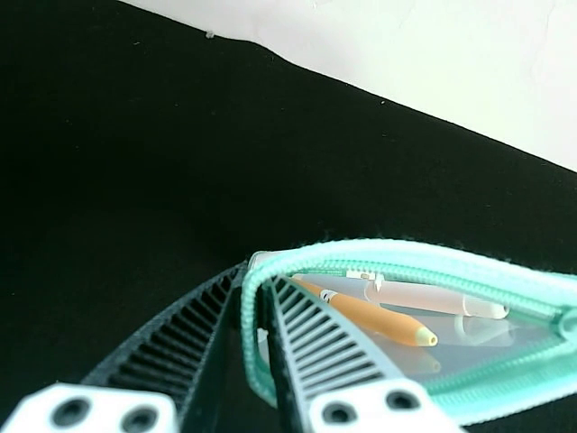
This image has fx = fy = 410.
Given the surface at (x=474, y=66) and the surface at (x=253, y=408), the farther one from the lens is the surface at (x=474, y=66).
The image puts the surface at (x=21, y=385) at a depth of 223mm.
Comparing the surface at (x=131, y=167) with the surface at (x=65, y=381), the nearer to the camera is the surface at (x=65, y=381).
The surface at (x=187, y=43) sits 291mm from the camera.
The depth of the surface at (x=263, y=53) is 299mm.
